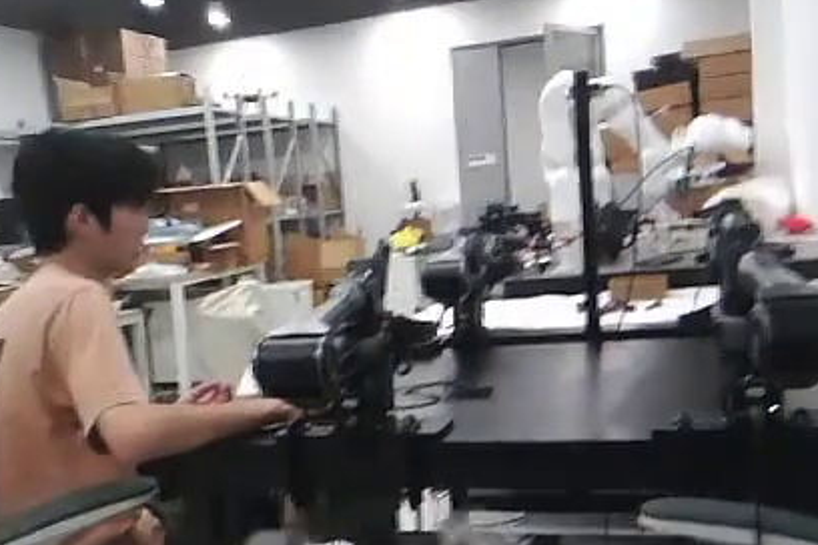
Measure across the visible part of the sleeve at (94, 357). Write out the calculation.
Actual size ≈ 10.6 cm
Endpoints: (60, 371), (125, 345)
Size in the image = √((125 - 60)² + (371 - 345)²) = 70 px
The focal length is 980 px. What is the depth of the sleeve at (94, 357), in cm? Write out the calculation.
Distance from the camera = focal length × actual size / size in the image = 980 × 10.6 / 70 = 148.4 cm
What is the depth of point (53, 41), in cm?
651.6
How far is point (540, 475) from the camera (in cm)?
133.4
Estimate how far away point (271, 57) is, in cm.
699.6
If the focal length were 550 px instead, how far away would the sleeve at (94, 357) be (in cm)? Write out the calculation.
Distance from the camera = focal length × actual size / size in the image = 550 × 10.6 / 70 = 83.3 cm
